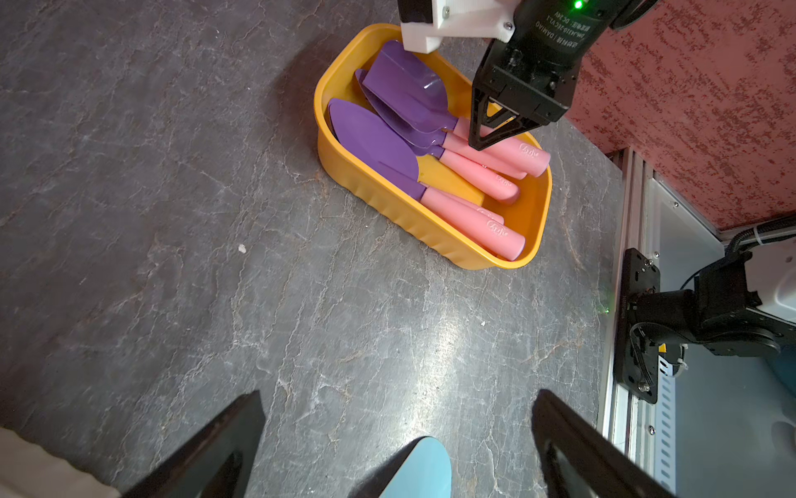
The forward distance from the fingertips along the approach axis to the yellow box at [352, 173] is 0.18 meters.
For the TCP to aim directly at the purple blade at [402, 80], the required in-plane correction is 0.01 meters right and 0.10 meters up.
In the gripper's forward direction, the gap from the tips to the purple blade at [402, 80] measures 0.27 meters.
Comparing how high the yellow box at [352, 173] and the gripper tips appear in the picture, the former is higher.
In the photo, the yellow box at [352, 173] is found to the left of the gripper.
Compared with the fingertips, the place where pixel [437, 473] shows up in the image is lower.
